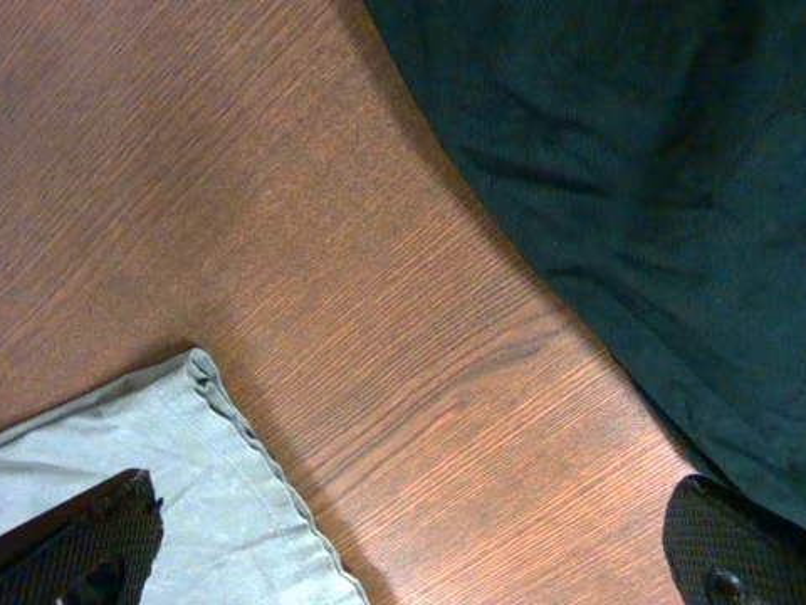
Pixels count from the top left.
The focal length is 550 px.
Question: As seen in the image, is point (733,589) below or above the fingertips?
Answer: In the image, point (733,589) is below the fingertips.

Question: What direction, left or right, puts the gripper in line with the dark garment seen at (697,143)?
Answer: Looks like right.

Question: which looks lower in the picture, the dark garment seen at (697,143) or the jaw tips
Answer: In the picture, the jaw tips appear lower than the dark garment seen at (697,143).

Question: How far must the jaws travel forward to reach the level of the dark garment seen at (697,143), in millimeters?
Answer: Around 175 millimeters forward.

